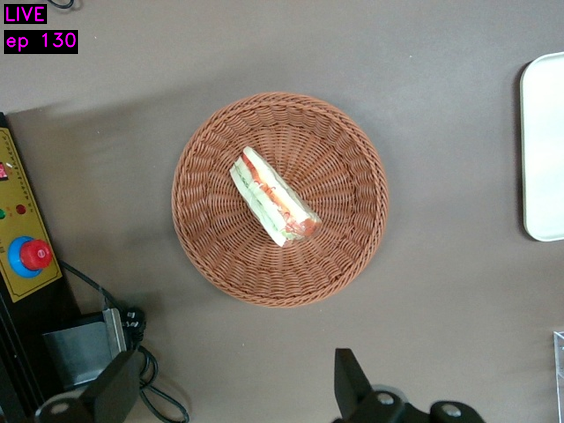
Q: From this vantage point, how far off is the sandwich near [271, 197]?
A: about 44 cm
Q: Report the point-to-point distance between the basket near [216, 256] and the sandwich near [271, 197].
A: about 13 cm
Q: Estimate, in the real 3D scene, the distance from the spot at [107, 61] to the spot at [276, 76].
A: about 25 cm
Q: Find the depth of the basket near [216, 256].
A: about 50 cm
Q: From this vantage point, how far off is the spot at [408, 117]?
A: about 49 cm
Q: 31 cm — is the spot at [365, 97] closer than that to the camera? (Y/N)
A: N
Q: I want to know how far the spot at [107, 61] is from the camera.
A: about 49 cm
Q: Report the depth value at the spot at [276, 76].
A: about 49 cm
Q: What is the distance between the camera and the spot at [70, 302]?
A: about 54 cm
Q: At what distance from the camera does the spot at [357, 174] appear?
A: about 48 cm
